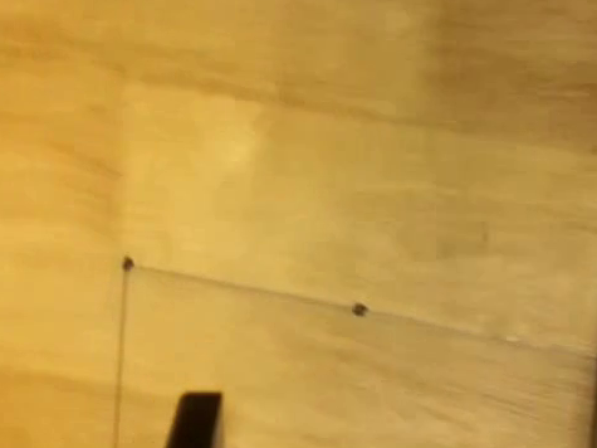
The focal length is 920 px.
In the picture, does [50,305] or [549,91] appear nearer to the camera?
[549,91]

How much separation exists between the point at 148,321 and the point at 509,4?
19.6 centimetres

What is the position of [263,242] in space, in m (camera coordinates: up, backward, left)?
(-0.008, -0.383, 0.015)

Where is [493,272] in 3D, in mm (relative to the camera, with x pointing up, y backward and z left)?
(-19, -362, -77)

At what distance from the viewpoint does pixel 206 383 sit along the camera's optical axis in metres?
0.399

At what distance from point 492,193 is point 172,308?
5.65 inches

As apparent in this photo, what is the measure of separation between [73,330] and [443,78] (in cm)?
19.4

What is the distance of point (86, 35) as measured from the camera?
15.17 inches

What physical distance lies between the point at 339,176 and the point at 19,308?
160 mm

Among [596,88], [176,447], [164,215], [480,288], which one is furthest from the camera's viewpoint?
[164,215]

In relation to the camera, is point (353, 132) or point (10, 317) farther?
point (10, 317)

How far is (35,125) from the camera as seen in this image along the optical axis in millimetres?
398

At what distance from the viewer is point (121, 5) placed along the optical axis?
0.380m

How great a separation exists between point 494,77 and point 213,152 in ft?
0.379

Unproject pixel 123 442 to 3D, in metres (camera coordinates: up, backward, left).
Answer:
(-0.100, -0.414, 0.080)

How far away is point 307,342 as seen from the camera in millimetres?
385

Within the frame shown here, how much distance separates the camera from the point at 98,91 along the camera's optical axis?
38.8 centimetres

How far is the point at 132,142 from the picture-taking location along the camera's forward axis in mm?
389

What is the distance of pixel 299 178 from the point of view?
1.227 feet

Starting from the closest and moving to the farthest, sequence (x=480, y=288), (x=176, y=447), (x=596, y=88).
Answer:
1. (x=176, y=447)
2. (x=596, y=88)
3. (x=480, y=288)

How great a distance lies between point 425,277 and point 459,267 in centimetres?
1.4

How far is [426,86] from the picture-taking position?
356mm

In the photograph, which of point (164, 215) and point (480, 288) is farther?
point (164, 215)
